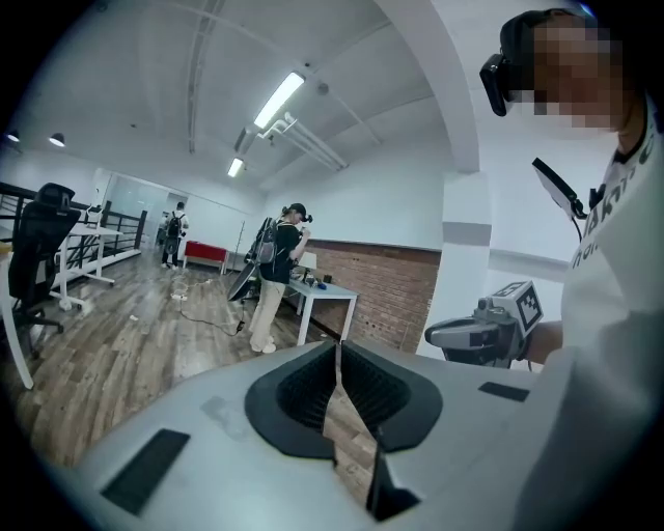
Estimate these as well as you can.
the surface at 194,226 / the surface at 342,281 distance: 16 feet
the surface at 396,192 z-depth: 6 feet
sensor-to-surface at 234,318 distance: 6 feet
distance from camera to the surface at 284,339: 6 feet
measured depth of the surface at 194,226: 12 feet
camera-nearest of the surface at 342,281 and the surface at 425,245: the surface at 425,245
the surface at 322,177 depth (from camera): 10 feet
